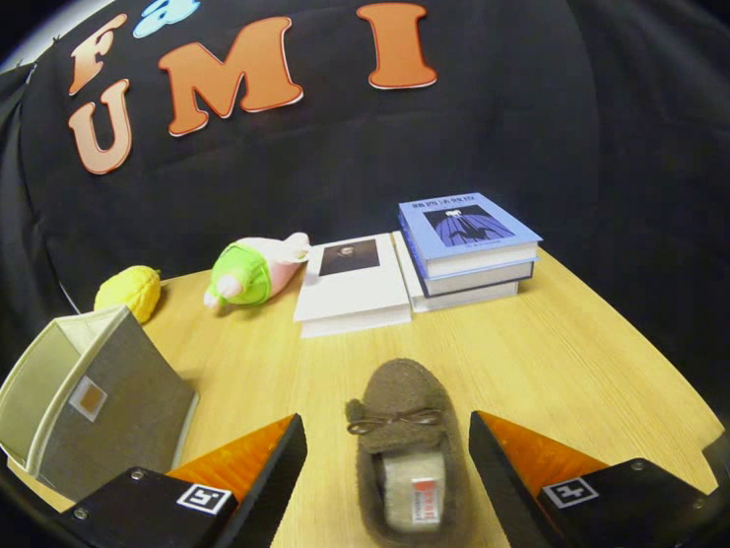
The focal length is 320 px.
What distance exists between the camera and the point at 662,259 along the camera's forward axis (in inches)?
22.85

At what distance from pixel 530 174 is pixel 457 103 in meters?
0.283

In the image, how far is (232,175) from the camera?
716 millimetres

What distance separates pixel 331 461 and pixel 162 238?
821 millimetres

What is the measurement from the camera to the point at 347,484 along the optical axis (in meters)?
0.226

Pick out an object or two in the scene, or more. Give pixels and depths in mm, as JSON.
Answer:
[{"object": "light wooden table", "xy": [584, 362], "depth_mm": 292}, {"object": "yellow plush toy", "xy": [129, 291], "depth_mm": 535}, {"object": "white book", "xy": [356, 286], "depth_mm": 481}, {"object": "green-and-pink plush toy", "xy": [254, 271], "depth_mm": 495}]

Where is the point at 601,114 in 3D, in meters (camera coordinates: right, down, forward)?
(0.623, -0.508, 0.590)

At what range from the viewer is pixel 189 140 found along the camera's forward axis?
0.656m

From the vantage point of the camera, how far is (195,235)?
785 millimetres

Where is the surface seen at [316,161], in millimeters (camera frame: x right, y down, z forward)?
(-116, -305, 715)

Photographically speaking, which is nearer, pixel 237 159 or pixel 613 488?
pixel 613 488

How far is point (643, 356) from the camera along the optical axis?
0.874 feet

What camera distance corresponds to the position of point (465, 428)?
25.9cm

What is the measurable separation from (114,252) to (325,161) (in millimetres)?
730

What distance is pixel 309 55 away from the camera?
572 mm

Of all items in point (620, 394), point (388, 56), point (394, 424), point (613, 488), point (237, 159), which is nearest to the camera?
point (613, 488)

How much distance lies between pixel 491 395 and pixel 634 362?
18.8cm

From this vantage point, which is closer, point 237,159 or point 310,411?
point 310,411
